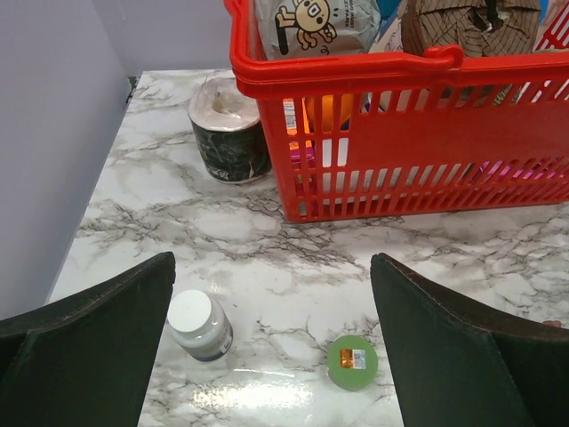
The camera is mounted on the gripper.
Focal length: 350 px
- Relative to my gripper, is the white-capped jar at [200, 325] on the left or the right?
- Left.
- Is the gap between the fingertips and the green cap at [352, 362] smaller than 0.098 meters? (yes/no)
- No.
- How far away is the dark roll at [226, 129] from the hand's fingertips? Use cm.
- 29.5 centimeters.
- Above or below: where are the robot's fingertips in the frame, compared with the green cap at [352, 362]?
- Above.
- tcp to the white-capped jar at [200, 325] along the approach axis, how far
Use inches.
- 1.5 inches.
